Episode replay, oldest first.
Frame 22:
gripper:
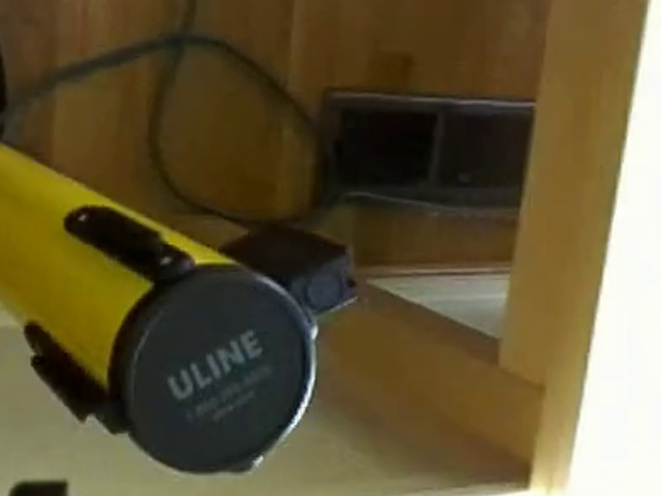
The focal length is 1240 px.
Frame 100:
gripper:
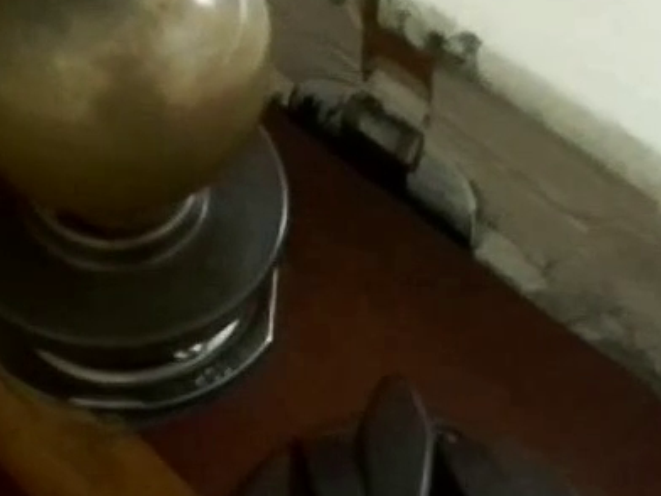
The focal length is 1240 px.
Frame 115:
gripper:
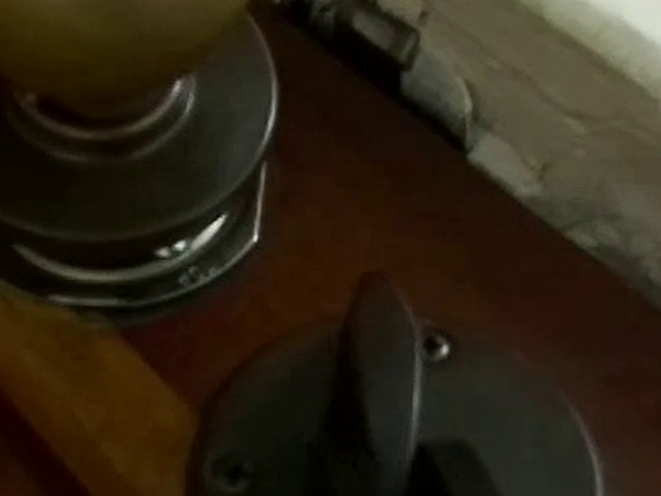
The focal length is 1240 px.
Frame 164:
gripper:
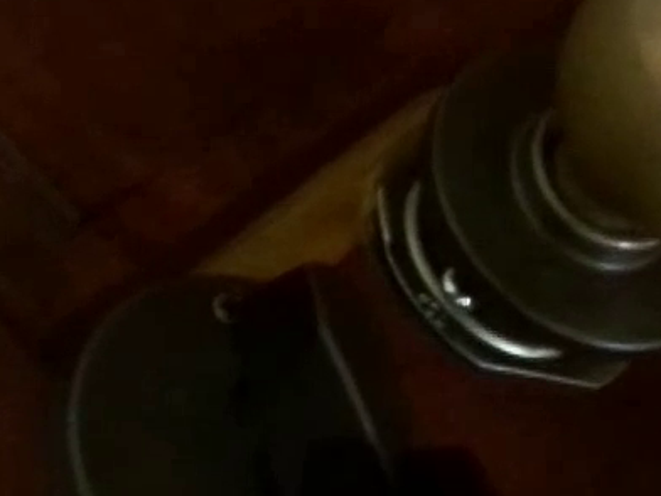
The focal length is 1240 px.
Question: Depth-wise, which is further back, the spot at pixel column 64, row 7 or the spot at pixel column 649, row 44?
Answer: The spot at pixel column 64, row 7

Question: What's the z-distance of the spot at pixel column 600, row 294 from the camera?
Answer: 0.24 m

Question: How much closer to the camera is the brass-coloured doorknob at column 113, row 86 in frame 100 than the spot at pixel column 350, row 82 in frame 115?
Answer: 0.07 m

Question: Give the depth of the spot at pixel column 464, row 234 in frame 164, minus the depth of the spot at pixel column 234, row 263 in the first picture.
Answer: -0.12 m

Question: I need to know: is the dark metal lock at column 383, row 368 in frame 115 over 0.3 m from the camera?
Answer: No

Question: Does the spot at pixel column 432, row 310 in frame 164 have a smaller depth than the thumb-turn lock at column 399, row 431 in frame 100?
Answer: No

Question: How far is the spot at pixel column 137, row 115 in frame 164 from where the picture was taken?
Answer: 0.27 m

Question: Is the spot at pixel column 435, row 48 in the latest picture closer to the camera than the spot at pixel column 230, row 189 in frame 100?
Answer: No

